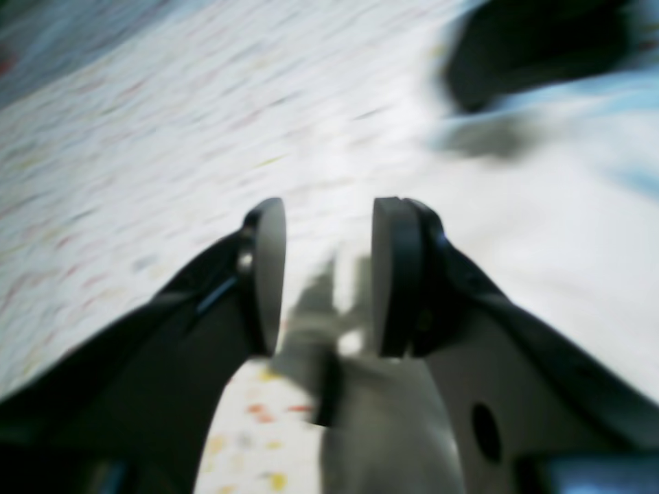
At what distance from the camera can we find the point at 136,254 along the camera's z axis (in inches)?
13.68

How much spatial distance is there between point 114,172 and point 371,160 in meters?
0.274

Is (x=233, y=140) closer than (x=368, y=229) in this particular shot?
No

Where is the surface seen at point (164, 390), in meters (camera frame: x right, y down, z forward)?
(-0.030, 0.026, 0.068)

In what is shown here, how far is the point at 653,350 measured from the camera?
0.194 metres

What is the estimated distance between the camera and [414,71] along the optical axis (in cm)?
29.1

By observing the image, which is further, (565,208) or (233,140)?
(233,140)

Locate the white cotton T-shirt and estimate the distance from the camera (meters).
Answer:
[578,226], 0.223 meters

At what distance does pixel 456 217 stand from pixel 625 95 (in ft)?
0.419

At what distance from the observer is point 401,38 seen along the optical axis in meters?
0.303

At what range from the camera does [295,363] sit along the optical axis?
26.7 centimetres

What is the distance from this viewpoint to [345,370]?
0.253m

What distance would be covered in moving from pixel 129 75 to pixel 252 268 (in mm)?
441

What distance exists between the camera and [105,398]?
0.178 ft

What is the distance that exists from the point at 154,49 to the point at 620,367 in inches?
20.06

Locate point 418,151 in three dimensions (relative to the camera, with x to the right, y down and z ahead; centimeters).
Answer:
(6.6, -7.1, 27.5)

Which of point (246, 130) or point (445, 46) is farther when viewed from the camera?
point (246, 130)

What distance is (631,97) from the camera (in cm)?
22.8
